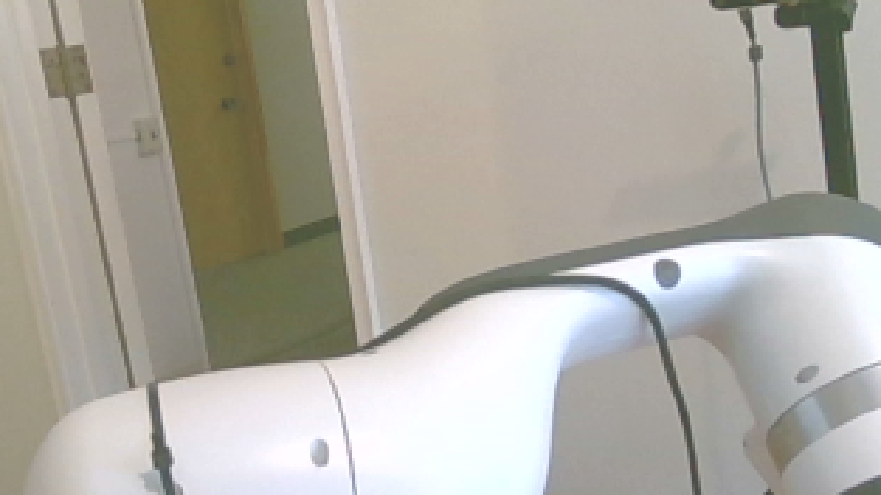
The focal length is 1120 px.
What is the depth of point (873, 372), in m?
0.479
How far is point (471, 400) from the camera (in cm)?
40.8
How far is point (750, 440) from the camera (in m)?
0.699
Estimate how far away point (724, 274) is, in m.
0.516
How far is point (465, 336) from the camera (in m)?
0.437
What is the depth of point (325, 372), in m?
0.423
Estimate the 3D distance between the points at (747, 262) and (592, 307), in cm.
8.7
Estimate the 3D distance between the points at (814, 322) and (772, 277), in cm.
2.9
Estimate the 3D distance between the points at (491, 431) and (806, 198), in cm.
22.5
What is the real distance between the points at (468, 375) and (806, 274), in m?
0.187
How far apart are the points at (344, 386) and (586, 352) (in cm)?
15.4
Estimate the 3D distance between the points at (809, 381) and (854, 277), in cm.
5.4
